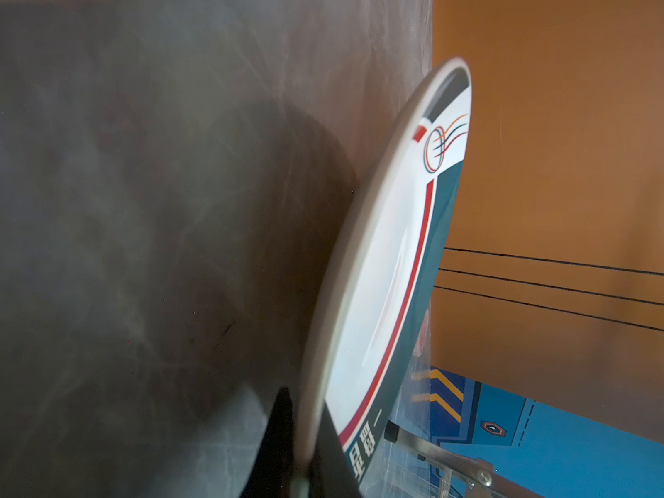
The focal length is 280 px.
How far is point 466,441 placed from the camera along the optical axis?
68.7cm

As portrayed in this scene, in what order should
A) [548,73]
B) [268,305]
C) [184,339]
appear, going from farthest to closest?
[548,73]
[268,305]
[184,339]

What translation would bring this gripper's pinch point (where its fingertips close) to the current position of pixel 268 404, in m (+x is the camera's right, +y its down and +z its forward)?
(-0.013, 0.008, 0.014)

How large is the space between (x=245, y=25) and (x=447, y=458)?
317mm

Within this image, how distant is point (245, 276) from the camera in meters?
0.09

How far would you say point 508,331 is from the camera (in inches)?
18.04

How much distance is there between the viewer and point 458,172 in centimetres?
17.4

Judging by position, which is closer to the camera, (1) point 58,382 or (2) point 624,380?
(1) point 58,382

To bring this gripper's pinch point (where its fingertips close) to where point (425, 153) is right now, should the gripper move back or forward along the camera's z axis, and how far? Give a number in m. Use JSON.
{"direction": "forward", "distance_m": 0.030}

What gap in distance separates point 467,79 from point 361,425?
165 millimetres

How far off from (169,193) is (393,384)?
0.592 feet

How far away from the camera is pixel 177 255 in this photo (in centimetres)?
6.6

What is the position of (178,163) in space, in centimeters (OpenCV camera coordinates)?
(-3.7, -1.9, 6.3)

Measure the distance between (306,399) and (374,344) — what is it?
0.312ft

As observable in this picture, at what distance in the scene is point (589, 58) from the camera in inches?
10.21

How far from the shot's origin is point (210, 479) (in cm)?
8.6

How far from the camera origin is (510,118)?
0.30m

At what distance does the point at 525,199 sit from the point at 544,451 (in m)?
0.50

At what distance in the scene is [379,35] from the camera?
15.8cm

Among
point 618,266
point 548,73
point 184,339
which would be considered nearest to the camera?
point 184,339

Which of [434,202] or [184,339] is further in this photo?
[434,202]

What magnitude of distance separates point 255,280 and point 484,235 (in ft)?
1.21

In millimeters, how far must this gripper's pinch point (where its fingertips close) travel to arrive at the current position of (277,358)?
20

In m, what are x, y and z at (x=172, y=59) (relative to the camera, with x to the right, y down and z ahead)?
(-0.037, -0.041, 0.059)

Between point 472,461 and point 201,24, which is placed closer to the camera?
point 201,24

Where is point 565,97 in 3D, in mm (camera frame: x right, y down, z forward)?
(208, -129, 279)

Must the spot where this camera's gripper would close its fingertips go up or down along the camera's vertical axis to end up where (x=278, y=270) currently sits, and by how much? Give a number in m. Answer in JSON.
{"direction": "up", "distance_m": 0.042}
